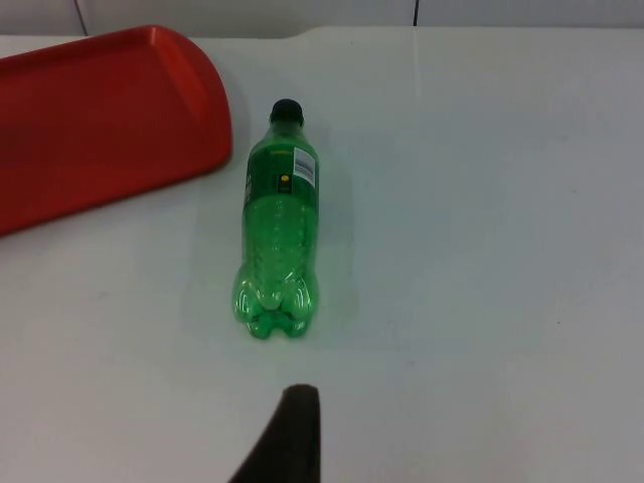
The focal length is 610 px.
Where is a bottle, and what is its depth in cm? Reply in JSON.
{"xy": [276, 284], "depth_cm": 42.6}
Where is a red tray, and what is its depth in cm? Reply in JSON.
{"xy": [113, 116], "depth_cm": 62.1}
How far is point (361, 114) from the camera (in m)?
0.626
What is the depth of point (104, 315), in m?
0.472
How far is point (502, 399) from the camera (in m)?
0.425
